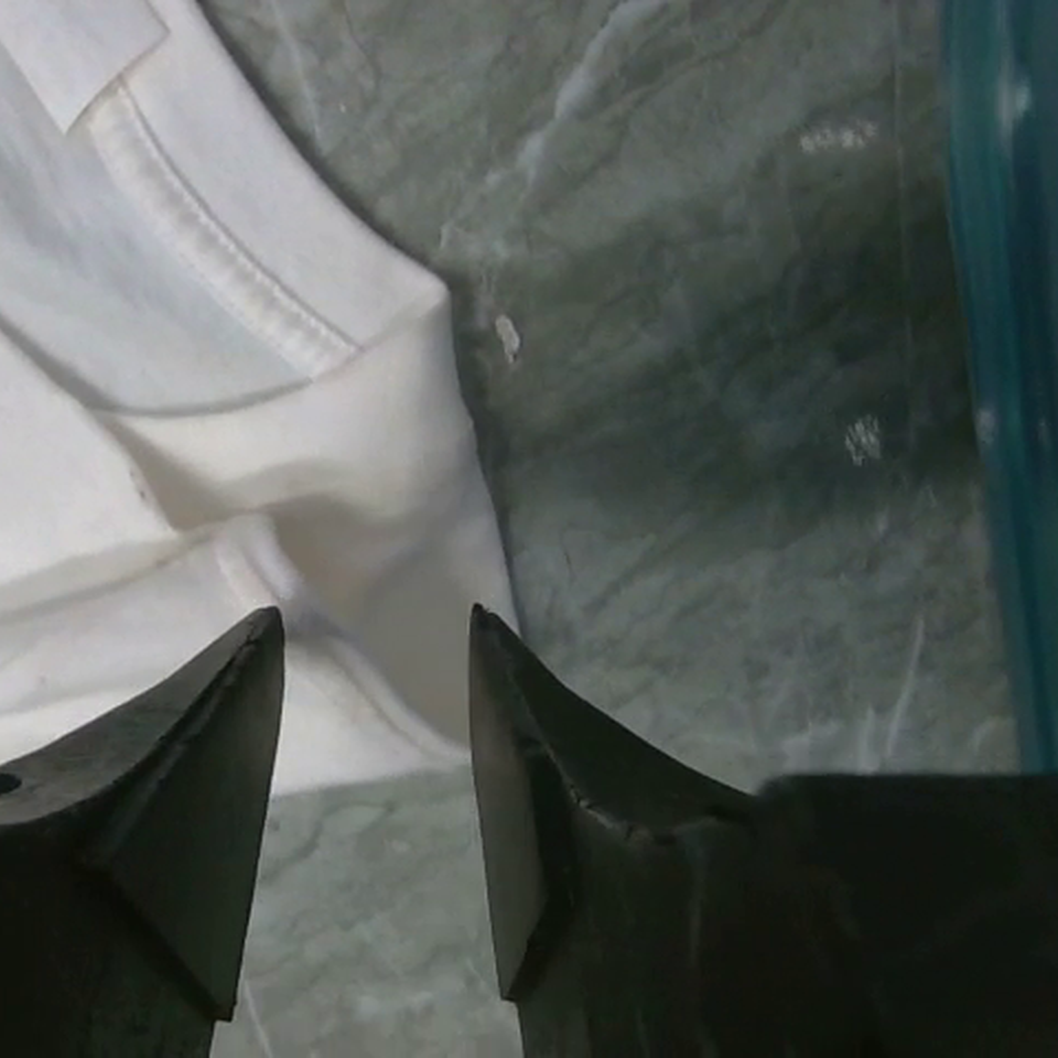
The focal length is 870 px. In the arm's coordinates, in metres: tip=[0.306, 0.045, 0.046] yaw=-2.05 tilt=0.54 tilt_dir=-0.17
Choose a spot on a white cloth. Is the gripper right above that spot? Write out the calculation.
White cloth: pixel (60, 384)
Going straight down, the gripper lands at: (403, 566)
Error right in the picture ~ -0.074 m
Error up in the picture ~ 0.034 m
Picture right, in the arm's axes = (cos(yaw), sin(yaw)) = (cos(-2.05), sin(-2.05)) = (-0.461, -0.887)
Picture up, in the arm's axes = (-sin(yaw), cos(yaw)) = (0.887, -0.461)
Move = error right * picture right + error up * picture up = -0.074 * (-0.461, -0.887) + 0.034 * (0.887, -0.461) = (0.064, 0.050) m
New position = tip + move = (0.306, 0.045) + (0.064, 0.050) = (0.370, 0.095) m
Distance to move = sqrt(0.064**2 + 0.050**2) = 0.081 m
Lined up (within 0.02 m)? 0.081 >= 0.02, so no
